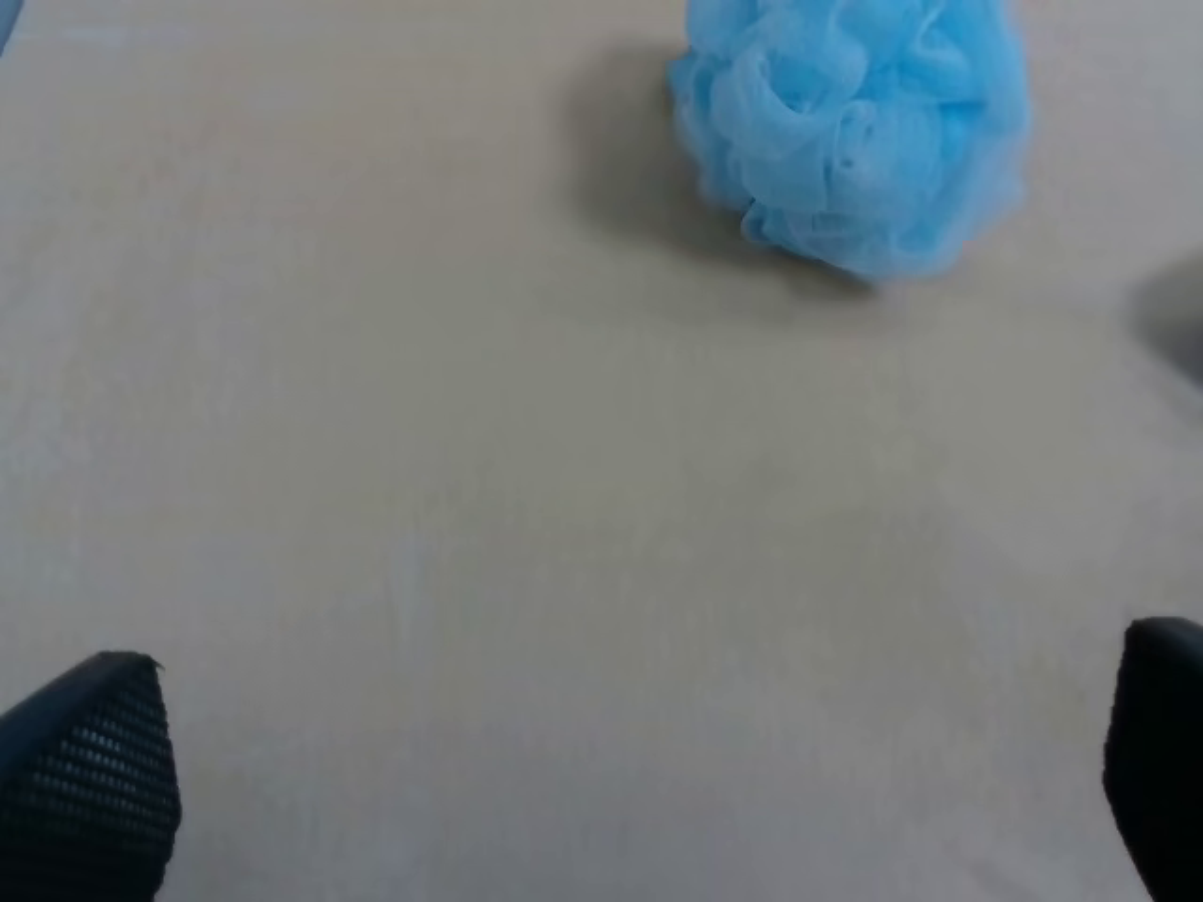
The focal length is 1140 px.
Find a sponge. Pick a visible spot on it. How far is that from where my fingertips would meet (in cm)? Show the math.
Where the fingertips would meet: at (642, 719), depth ~ 12.0 cm
Sponge: at (856, 124), depth ~ 40.0 cm
Ahead = object depth - fingertip depth = 40.0 - 12.0 = 28.0 cm
Right of the fingertips ~ 8.3 cm
Down from the fingertips ~ -14.2 cm
Total distance = sqrt(ahead**2 + right**2 + down**2) = sqrt(28.0**2 + 8.3**2 + (-14.2)**2) = 32.5 cm
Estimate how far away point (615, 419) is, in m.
0.432
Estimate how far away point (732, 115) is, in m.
0.417
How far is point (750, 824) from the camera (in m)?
0.352
